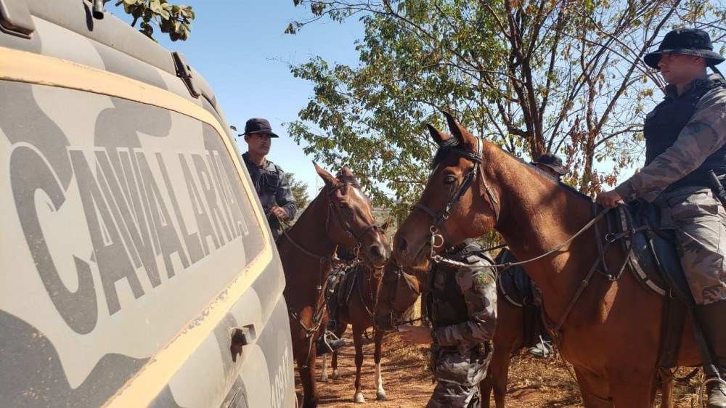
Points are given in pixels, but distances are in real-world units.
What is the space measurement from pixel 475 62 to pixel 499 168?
19.3 feet

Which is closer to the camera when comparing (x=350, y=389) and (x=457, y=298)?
(x=457, y=298)

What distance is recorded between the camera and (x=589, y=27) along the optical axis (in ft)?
25.2

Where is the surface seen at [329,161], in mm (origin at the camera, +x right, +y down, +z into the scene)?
(-739, -930, 10844)

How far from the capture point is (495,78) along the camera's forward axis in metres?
8.79

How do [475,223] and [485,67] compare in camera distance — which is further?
[485,67]

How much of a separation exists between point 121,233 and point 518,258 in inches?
118

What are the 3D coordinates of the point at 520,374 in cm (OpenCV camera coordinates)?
(238, 259, 751)

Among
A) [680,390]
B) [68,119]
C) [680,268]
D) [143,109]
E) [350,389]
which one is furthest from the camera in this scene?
[350,389]

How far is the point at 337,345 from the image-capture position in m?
5.37

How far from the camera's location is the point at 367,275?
7355mm

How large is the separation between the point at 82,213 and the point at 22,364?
31 cm

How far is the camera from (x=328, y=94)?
34.1ft

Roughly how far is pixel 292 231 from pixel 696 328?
332cm

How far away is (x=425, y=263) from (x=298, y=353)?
1727 millimetres

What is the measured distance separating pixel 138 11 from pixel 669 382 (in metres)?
5.19

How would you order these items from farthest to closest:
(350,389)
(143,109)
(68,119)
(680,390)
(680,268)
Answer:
(350,389) → (680,390) → (680,268) → (143,109) → (68,119)

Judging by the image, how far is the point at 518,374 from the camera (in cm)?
755

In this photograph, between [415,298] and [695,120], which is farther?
[415,298]

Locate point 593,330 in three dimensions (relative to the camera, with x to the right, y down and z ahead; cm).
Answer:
(151, 83, 324)

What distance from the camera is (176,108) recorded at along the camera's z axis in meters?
1.58

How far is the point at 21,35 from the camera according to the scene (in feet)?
2.89

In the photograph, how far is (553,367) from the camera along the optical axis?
24.7 feet
